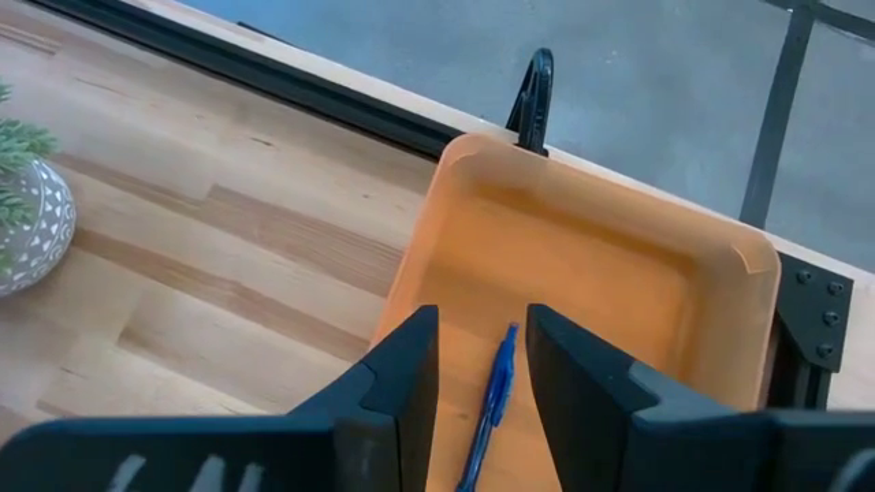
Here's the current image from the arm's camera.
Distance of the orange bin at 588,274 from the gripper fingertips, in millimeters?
The orange bin at 588,274 is 202 millimeters away.
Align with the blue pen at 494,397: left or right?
I'm going with right.
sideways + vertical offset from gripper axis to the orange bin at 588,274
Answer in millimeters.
Move 83 millimeters right and 64 millimeters down.
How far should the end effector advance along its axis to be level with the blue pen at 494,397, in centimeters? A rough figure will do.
12 centimeters ahead.
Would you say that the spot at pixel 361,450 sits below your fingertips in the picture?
Yes.
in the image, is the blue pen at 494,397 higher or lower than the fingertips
In the image, the blue pen at 494,397 appears lower than the fingertips.
